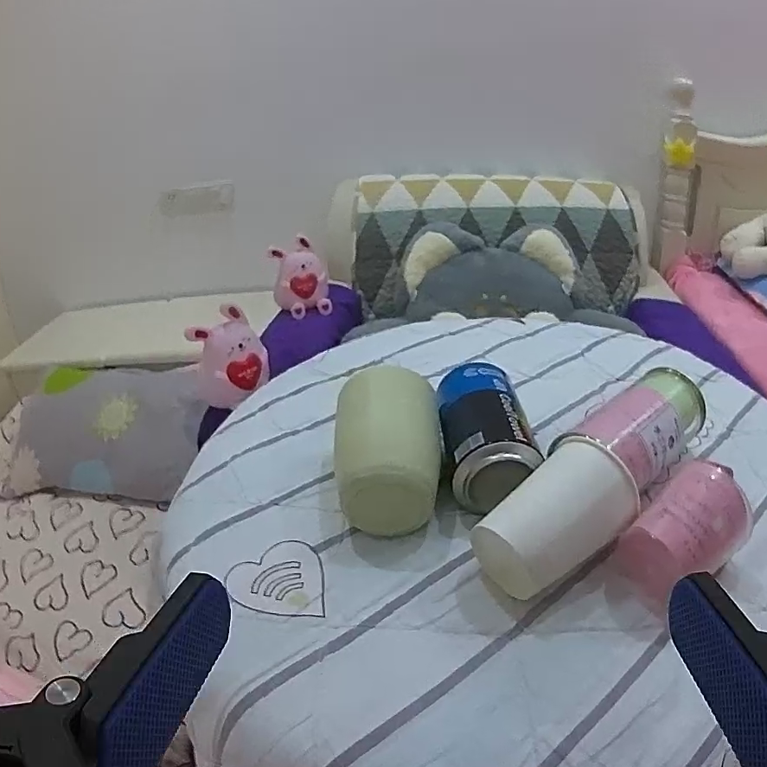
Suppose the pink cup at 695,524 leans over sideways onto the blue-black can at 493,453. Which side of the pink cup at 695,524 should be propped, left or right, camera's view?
left

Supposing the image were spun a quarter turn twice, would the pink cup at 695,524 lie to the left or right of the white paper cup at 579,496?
left

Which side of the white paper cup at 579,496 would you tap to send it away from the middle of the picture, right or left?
left

